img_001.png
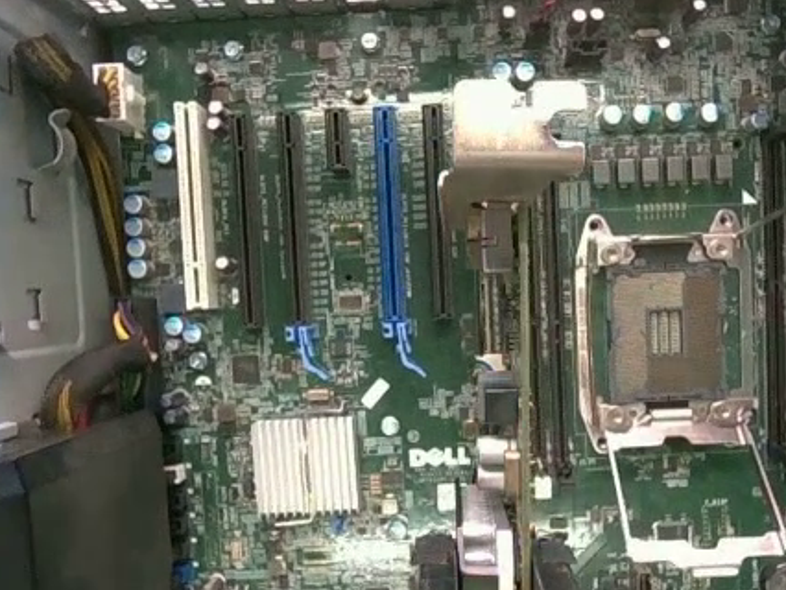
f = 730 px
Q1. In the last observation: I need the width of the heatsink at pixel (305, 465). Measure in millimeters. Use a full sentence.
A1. From the image, the width of the heatsink at pixel (305, 465) is estimated at 45 mm.

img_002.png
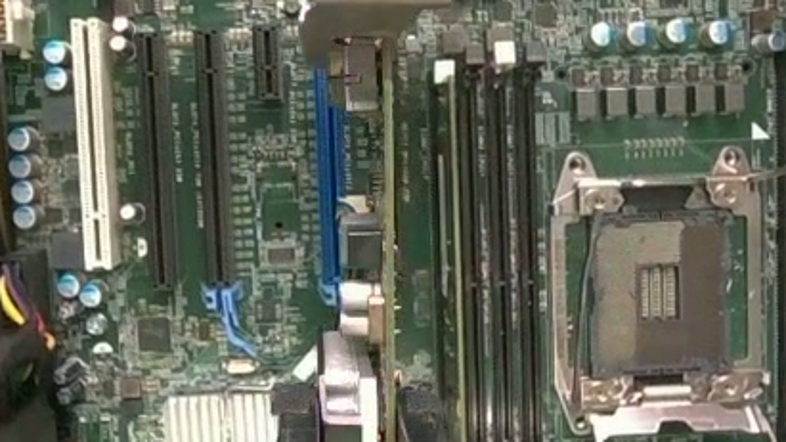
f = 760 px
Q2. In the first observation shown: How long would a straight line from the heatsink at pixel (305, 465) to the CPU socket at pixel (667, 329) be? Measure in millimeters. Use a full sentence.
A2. A string stretched from the heatsink at pixel (305, 465) to the CPU socket at pixel (667, 329) would measure 168 mm.

